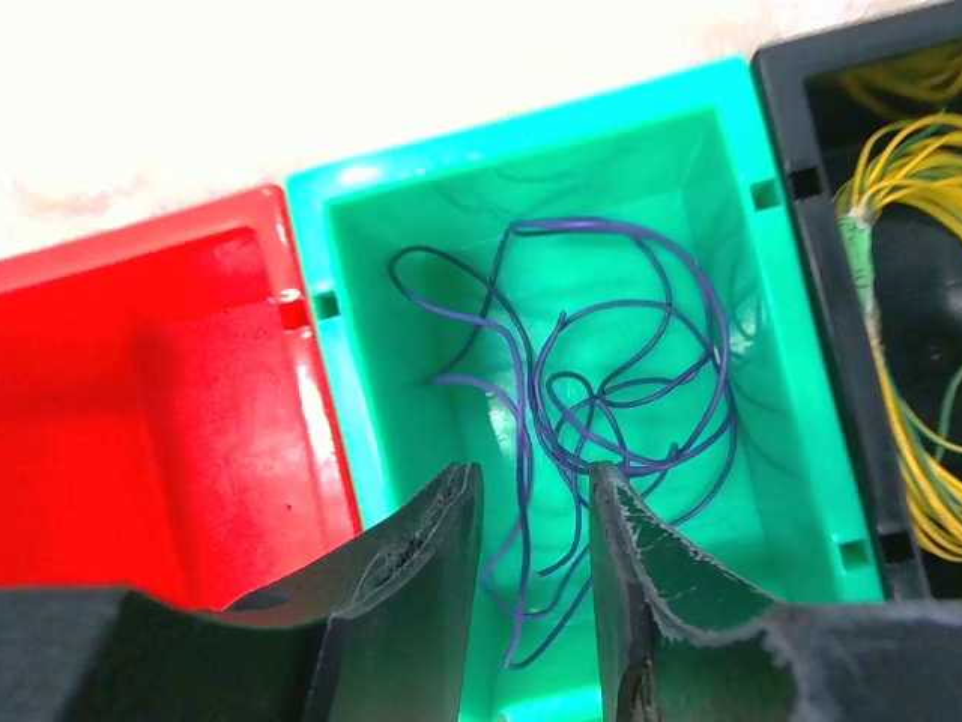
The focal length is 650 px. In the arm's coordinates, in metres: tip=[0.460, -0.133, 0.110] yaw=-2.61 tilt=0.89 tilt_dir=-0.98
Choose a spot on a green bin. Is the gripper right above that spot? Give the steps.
Green bin: pixel (755, 273)
Spot straight below the gripper: (559, 450)
Error right in the image ≈ 0.053 m
Error up in the image ≈ 0.049 m
Image right, in the arm's axes = (cos(yaw), sin(yaw)) = (cos(-2.61), sin(-2.61)) = (-0.862, -0.507)
Image up, in the arm's axes = (-sin(yaw), cos(yaw)) = (0.507, -0.862)
Move = error right * image right + error up * image up = 0.053 * (-0.862, -0.507) + 0.049 * (0.507, -0.862) = (-0.021, -0.069) m
Goal = tip + move = (0.460, -0.133) + (-0.021, -0.069) = (0.439, -0.202) m
Length of the move = sqrt((-0.021)^2 + (-0.069)^2) = 0.072 m
Lined up (within 0.02 m)? 0.072 >= 0.02, so no
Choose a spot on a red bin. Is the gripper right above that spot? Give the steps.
Red bin: pixel (101, 406)
Spot straight below the gripper: (559, 450)
Error right in the image ≈ -0.163 m
Error up in the image ≈ 0.015 m
Image right, in the arm's axes = (cos(yaw), sin(yaw)) = (cos(-2.61), sin(-2.61)) = (-0.862, -0.507)
Image up, in the arm's axes = (-sin(yaw), cos(yaw)) = (0.507, -0.862)
Move = error right * image right + error up * image up = -0.163 * (-0.862, -0.507) + 0.015 * (0.507, -0.862) = (0.148, 0.070) m
Goal = tip + move = (0.460, -0.133) + (0.148, 0.070) = (0.608, -0.063) m
Length of the move = sqrt(0.148^2 + 0.070^2) = 0.164 m
Lined up (within 0.02 m)? 0.164 >= 0.02, so no
